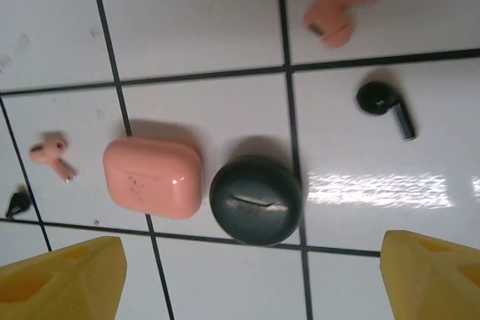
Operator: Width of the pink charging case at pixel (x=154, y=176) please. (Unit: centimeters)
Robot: I'd put it at 5.6 cm.
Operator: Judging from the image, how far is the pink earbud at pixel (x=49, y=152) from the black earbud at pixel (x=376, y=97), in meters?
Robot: I get 0.197 m.
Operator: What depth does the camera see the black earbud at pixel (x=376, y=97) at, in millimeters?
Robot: Approximately 144 mm.
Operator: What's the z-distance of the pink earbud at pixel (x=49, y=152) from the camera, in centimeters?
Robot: That's 21.4 cm.
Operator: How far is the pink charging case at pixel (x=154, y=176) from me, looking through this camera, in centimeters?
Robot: Roughly 17.9 cm.
